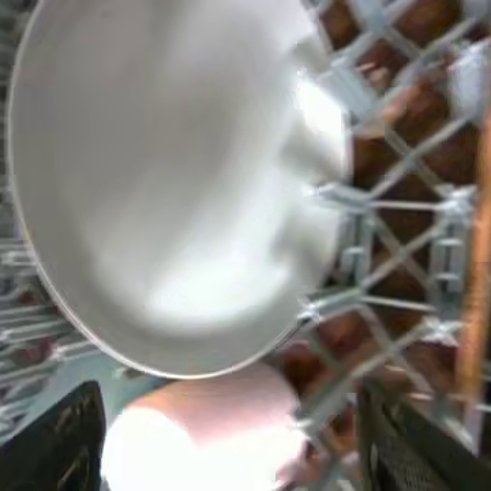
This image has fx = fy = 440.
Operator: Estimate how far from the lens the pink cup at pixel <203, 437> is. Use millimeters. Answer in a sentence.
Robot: The pink cup at pixel <203, 437> has a depth from the camera of 193 millimeters.
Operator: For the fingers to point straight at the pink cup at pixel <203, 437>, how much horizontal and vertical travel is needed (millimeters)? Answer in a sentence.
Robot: For a straight-on approach to the pink cup at pixel <203, 437>, shift the end effector 12 millimeters left and 88 millimeters down.
